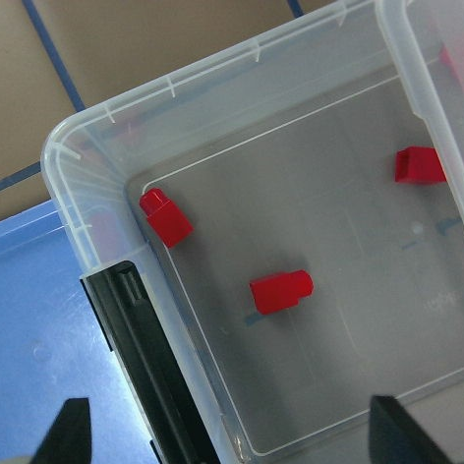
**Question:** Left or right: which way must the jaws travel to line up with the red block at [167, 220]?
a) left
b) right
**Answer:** a

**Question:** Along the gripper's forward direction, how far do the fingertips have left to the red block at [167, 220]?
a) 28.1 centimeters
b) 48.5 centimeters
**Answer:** a

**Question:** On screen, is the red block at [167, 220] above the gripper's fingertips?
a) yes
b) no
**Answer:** a

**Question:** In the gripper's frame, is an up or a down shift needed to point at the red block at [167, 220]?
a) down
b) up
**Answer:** b

